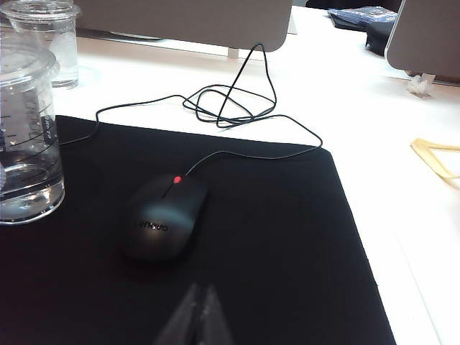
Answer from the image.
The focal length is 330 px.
To center the gripper's aim on the cup at pixel <47, 19>, which vertical direction in the camera picture? Answer in a sentence. To aim directly at the cup at pixel <47, 19>, the end effector must shift, in its own camera frame, up.
The cup at pixel <47, 19> — how far ahead of the fingertips along the approach axis in m? Answer in a sentence. The remaining forward travel before the fingers are even with the cup at pixel <47, 19> is 0.383m.
How far does the cup at pixel <47, 19> sit to either side of the jaws in m? Answer in a sentence. The side offset from the fingertips to the cup at pixel <47, 19> works out to 0.234m left.
